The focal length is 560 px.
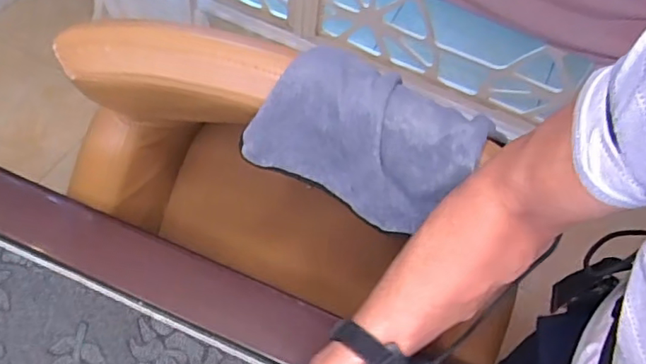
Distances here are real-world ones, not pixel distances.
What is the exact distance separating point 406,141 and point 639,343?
275 mm

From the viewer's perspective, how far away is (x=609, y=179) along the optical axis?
346 mm

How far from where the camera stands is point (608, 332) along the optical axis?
447 millimetres

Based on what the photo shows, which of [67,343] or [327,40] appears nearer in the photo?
[67,343]

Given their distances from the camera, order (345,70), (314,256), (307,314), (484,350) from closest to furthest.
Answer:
(345,70) → (307,314) → (484,350) → (314,256)

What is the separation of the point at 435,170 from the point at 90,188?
52.9 centimetres

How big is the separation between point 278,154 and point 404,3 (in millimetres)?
1209

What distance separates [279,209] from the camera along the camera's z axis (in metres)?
0.982

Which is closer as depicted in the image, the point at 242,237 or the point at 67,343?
the point at 67,343

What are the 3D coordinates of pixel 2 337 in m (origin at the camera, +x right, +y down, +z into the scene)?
(-0.346, 0.168, 0.605)

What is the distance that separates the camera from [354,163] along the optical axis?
0.567 meters

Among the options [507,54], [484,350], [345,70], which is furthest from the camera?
[507,54]

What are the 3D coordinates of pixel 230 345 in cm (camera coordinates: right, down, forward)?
(-10.2, 18.1, 62.1)

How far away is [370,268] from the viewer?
38.06 inches

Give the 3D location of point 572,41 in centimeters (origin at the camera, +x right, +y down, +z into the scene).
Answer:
(60.8, -34.3, 136.8)

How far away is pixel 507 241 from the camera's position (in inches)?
17.85

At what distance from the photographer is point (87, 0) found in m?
1.987

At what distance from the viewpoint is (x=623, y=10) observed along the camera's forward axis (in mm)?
1266

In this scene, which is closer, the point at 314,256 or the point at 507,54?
the point at 314,256

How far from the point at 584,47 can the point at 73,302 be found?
1268 millimetres

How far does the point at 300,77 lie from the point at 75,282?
1.150 ft

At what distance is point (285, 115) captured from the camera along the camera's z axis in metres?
0.566

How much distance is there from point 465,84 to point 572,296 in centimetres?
125.6
